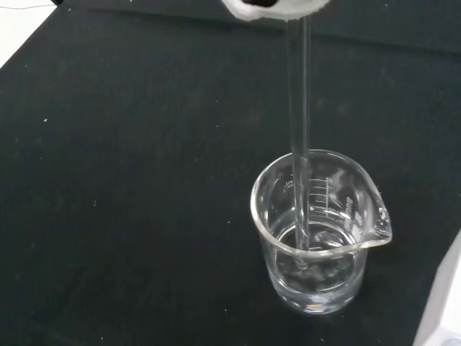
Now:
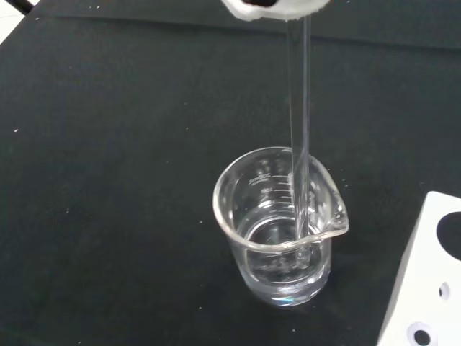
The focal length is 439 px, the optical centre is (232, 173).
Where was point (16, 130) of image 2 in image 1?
[45, 120]
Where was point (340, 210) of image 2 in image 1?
[383, 218]
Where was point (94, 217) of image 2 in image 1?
[121, 212]
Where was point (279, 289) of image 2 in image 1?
[308, 296]
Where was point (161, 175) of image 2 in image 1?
[189, 173]
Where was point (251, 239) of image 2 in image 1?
[283, 242]
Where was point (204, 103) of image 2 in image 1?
[235, 102]
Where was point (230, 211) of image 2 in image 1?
[266, 211]
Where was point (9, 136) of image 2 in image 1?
[37, 127]
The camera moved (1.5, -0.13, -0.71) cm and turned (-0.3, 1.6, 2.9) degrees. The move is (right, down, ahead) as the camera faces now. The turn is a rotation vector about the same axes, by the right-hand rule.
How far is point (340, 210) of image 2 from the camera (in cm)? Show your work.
Same point in image 1: (383, 218)
Lens distortion: small
With the camera's turn undone = (383, 218) rotated by (0.3, -1.6, -2.9) degrees = (371, 208)
Disparity in x = 371 - 340 = 31 px
Pixels from centre = 371 - 232 = 139 px
Depth = (focal length * move right - pixels from centre * move ahead) / disparity = (439 * 1.5 - 139 * (-0.71)) / 31 = (658.5 - (-98.69)) / 31 = 757.19 / 31 = 24.4 cm
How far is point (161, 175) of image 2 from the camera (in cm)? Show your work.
Same point in image 1: (189, 173)
Lens distortion: small
With the camera's turn undone = (189, 173) rotated by (0.3, -1.6, -2.9) degrees = (177, 173)
Disparity in x = 177 - 161 = 16 px
Pixels from centre = 177 - 232 = -55 px
Depth = (focal length * move right - pixels from centre * move ahead) / disparity = (439 * 1.5 - (-55) * (-0.71)) / 16 = (658.5 - 39.05) / 16 = 619.45 / 16 = 38.7 cm
